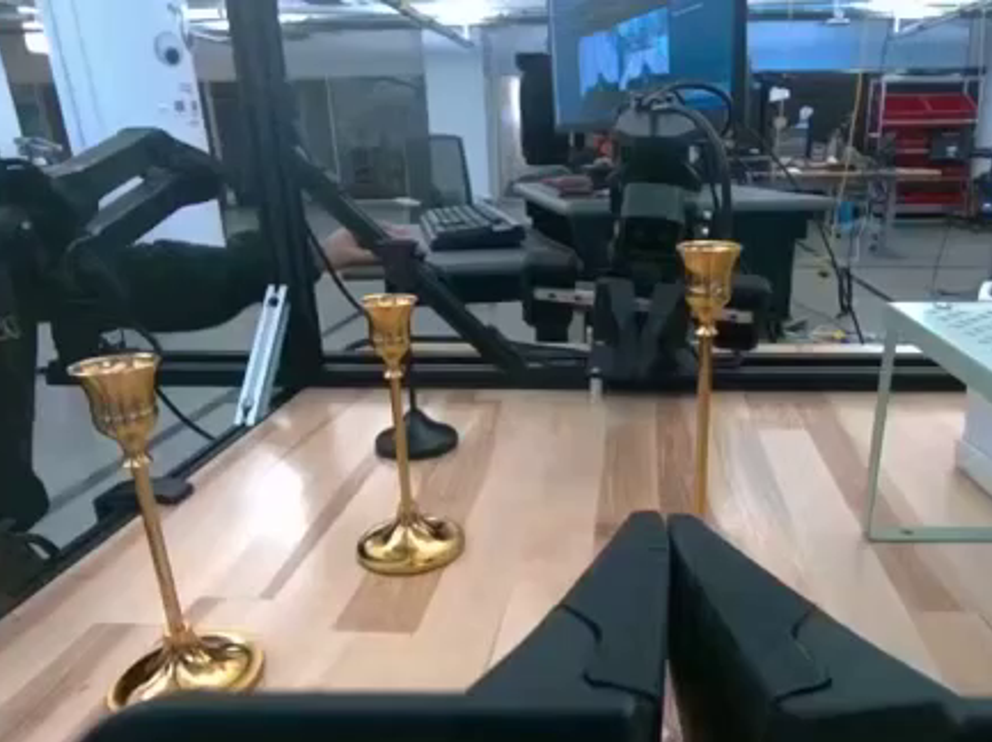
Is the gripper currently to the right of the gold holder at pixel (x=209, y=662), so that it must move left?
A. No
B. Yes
B
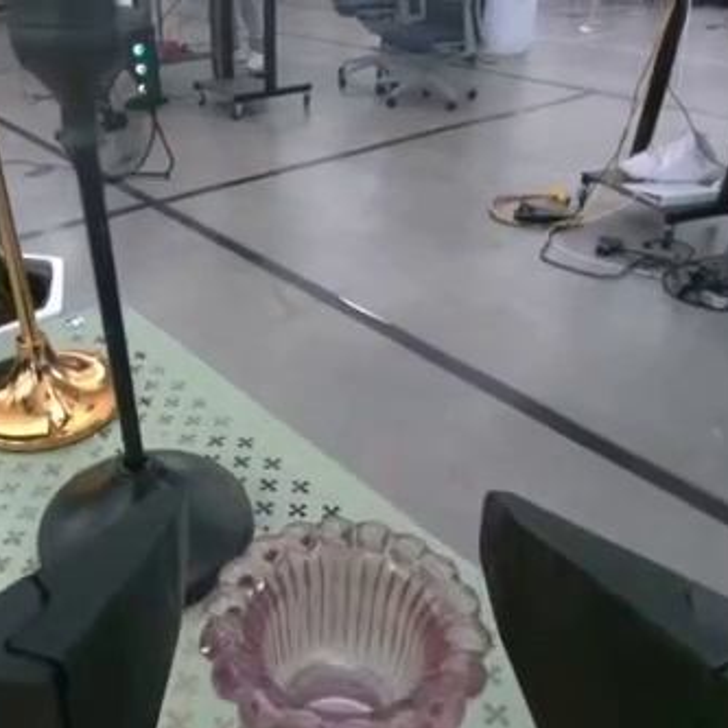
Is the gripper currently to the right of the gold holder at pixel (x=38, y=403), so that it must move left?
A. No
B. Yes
B
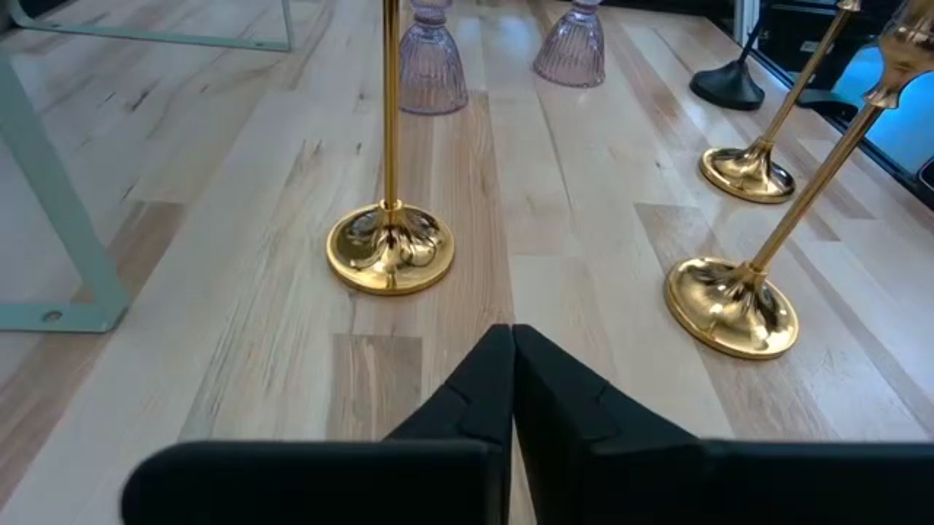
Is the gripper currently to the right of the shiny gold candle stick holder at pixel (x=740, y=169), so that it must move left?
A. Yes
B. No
B
